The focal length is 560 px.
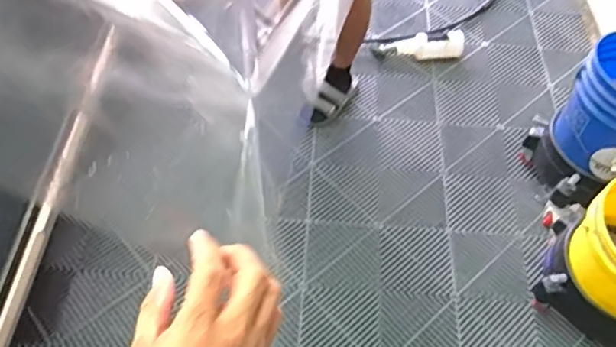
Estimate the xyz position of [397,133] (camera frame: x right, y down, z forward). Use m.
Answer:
(0.272, -0.121, 1.680)

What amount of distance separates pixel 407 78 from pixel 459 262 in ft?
2.124

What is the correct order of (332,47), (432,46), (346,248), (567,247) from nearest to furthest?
(567,247), (346,248), (332,47), (432,46)

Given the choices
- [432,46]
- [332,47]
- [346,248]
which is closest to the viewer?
[346,248]

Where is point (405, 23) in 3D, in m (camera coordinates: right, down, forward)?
(0.344, -0.530, 1.961)

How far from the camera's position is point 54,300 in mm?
1322

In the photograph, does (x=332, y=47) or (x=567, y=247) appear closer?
(x=567, y=247)

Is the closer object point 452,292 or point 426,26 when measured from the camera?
point 452,292

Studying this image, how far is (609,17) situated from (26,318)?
2.100m

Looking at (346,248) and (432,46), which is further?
(432,46)

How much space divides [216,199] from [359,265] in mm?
1057

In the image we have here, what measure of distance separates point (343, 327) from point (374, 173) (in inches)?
18.11

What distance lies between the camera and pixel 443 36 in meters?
1.833

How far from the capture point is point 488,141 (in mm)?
1647

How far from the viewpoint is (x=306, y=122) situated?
1647 millimetres

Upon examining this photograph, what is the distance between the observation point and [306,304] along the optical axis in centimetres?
135.8

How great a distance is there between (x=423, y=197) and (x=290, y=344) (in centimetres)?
53.9

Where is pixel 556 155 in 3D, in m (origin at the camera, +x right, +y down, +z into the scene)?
(0.671, -0.049, 1.501)

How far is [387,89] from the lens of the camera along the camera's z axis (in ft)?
5.812

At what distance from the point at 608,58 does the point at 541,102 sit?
1.371 feet

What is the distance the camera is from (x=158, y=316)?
37.0 centimetres

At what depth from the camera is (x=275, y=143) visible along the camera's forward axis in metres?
1.610

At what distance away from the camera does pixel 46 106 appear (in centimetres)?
87.0
